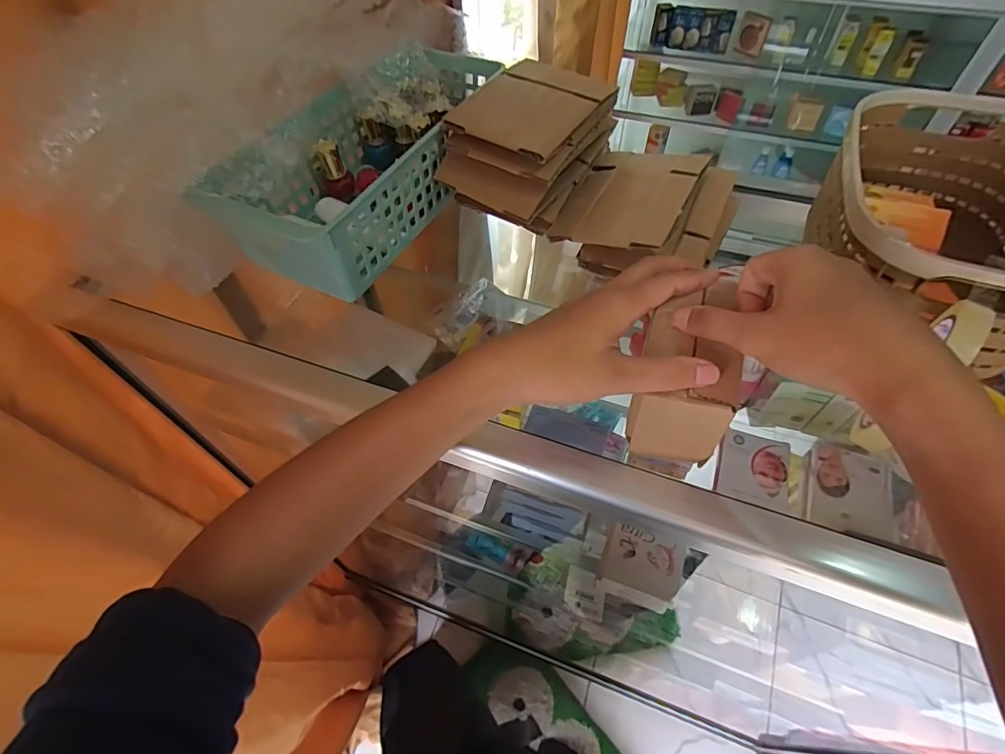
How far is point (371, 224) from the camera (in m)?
0.42
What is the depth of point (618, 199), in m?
0.42
